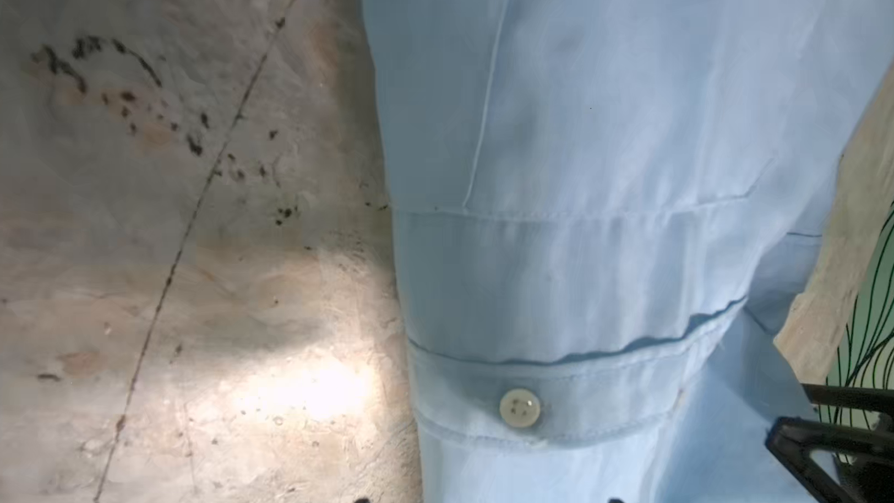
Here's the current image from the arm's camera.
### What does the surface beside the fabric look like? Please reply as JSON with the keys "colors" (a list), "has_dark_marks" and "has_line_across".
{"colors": ["grey", "beige"], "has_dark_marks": true, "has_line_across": true}

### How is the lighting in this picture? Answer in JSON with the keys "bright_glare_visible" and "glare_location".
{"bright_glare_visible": true, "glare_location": "on the surface at the lower left"}

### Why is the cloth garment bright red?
It isn't red; the cloth is light blue.

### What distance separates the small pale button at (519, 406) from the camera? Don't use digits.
Eleven centimetres

